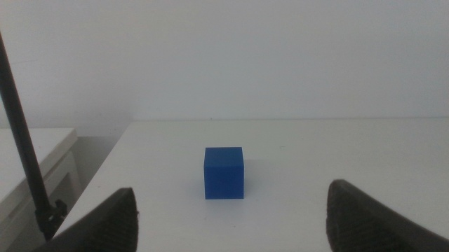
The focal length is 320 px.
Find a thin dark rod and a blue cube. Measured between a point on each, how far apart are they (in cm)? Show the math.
Thin dark rod: at (22, 139), depth ≈ 42.5 cm
Blue cube: at (223, 157), depth ≈ 41.7 cm
Offset in the image plane ≈ 26.8 cm
Depth offset = 42.5 - 41.7 = 0.8 cm
Straight-line distance = √(offset in the image plane² + depth offset²) = √(26.8² + 0.8²) = 26.8 cm
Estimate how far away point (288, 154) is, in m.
0.528
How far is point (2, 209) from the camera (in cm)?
42.3
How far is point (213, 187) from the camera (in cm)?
41.3
